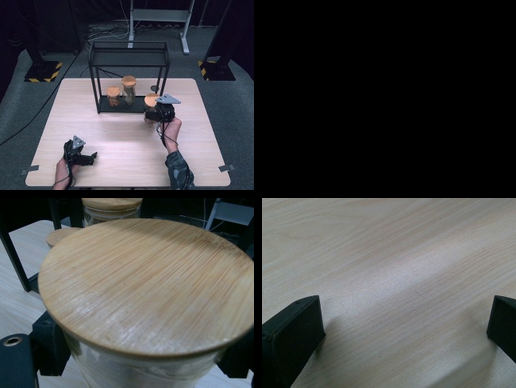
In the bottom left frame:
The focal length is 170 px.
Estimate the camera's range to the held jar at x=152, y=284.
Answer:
About 2.6in.
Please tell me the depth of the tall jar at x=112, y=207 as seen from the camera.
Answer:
About 6.6in.
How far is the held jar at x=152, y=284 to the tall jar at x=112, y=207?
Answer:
About 5.2in.
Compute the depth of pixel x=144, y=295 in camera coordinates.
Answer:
About 2.4in.
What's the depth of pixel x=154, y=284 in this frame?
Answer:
About 2.6in.
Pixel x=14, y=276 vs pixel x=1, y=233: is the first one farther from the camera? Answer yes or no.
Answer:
Yes.
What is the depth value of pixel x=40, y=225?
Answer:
About 20.6in.
